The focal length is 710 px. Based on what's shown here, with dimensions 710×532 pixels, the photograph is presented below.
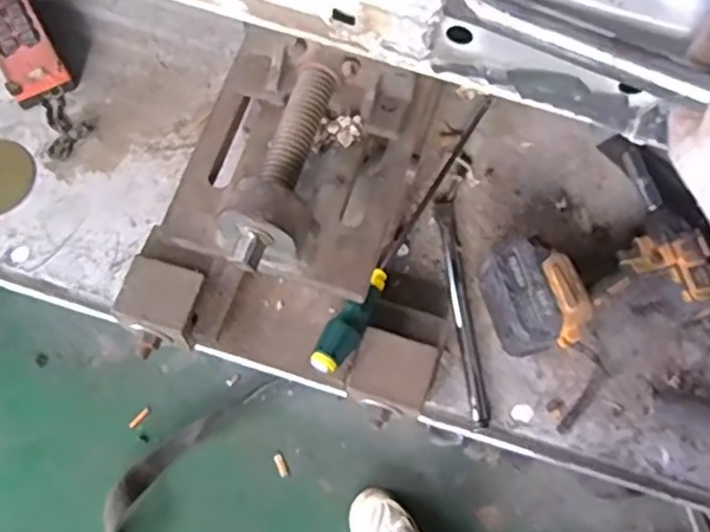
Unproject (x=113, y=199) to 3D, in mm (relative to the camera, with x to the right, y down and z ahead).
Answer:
(-286, -79, 837)

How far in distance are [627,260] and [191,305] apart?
480 mm

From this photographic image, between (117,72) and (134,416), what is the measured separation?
2.110 ft

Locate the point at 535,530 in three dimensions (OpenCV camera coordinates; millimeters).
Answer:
(319, 468, 1253)

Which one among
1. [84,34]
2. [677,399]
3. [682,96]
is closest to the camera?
[682,96]

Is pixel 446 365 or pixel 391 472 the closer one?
pixel 446 365

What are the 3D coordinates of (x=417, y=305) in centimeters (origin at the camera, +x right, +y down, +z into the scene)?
(7.0, 4.5, 80.1)

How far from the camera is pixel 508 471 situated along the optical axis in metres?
1.266

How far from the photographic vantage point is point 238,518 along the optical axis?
4.014 ft

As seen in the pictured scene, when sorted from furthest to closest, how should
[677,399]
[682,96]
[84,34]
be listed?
1. [84,34]
2. [677,399]
3. [682,96]

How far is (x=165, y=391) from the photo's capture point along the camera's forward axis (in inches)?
50.66

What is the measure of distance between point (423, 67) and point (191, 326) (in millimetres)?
399

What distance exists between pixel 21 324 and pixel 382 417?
0.891 meters

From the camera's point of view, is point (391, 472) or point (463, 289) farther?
point (391, 472)

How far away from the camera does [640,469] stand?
76.4 cm

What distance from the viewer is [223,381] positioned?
128.6cm

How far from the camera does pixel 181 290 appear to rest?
2.463 feet

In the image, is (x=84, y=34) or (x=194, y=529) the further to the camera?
(x=194, y=529)

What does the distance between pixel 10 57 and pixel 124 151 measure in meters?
0.179

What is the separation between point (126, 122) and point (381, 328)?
0.421 metres

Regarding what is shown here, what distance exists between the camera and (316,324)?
77.8 centimetres

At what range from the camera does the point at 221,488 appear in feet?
4.049

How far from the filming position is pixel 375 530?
115.9cm
